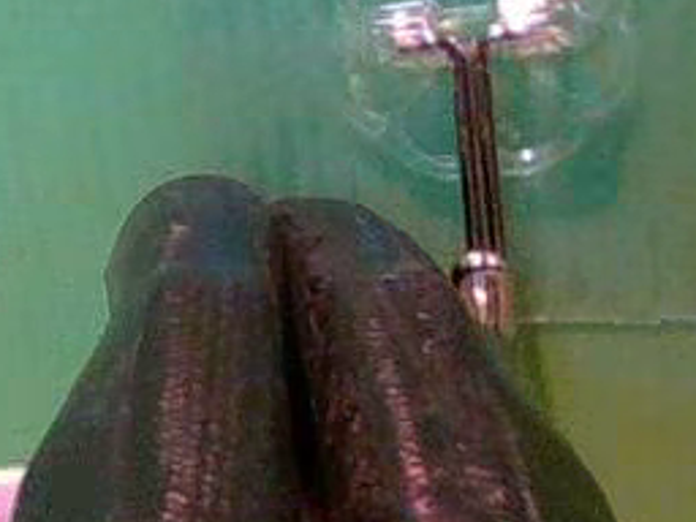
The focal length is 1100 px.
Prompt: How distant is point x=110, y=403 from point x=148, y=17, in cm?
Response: 4.7 cm

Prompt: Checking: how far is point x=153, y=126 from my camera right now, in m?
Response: 0.107 m

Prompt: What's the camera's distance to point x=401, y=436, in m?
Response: 0.067 m

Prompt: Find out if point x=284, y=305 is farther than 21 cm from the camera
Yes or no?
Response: No

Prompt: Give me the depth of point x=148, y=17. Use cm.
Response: 10.3 cm

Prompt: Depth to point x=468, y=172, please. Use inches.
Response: 4.0 in

